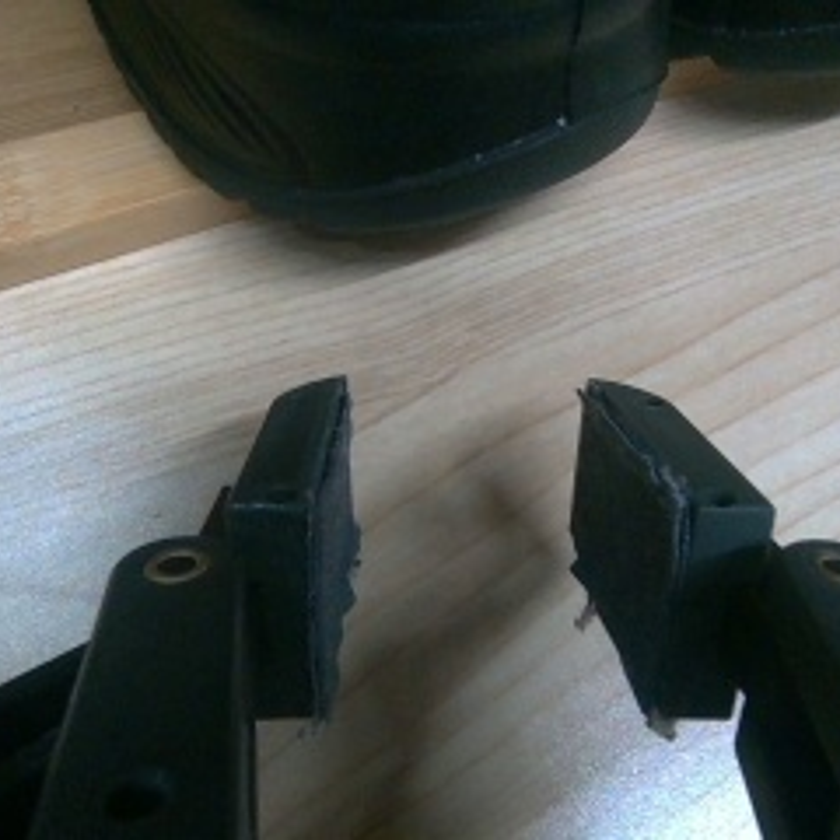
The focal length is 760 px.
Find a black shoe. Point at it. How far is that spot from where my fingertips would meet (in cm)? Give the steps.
Where the fingertips would meet: at (460, 471), depth ≈ 11.4 cm
Black shoe: at (376, 113), depth ≈ 9.6 cm
Forward = object depth - fingertip depth = 9.6 - 11.4 = -1.8 cm
Right of the fingertips ≈ -1.2 cm
Down from the fingertips ≈ -4.6 cm
Distance = √(forward² + right² + down²) = √((-1.8)² + (-1.2)² + (-4.6)²) = 5.1 cm
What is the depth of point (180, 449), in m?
0.116
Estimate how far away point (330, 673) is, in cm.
7.8
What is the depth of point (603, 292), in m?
0.134
